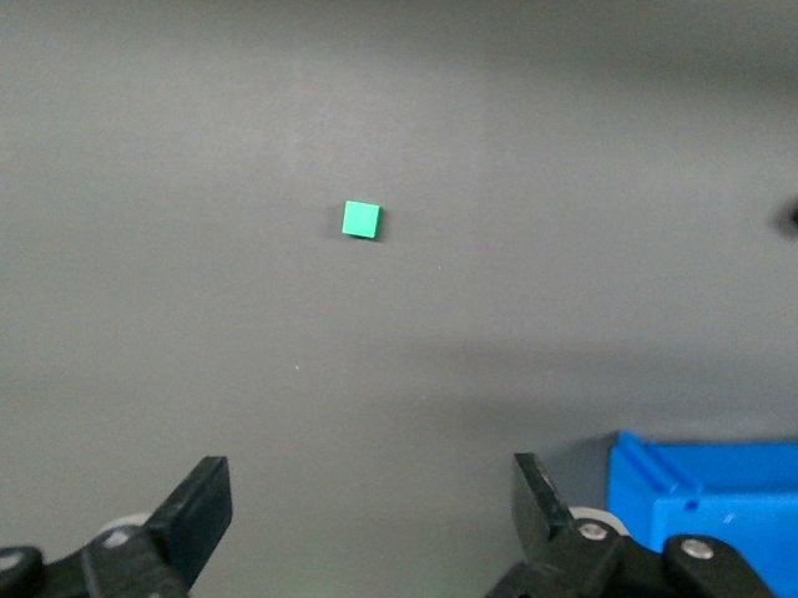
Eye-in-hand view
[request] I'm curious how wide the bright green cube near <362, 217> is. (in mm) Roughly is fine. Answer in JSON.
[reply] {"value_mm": 37}
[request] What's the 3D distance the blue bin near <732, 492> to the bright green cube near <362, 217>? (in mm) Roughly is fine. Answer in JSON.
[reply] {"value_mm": 469}
